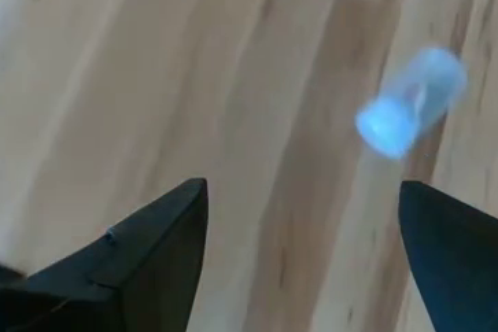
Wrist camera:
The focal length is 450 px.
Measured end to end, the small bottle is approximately 70 millimeters.
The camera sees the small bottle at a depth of 246 millimeters.
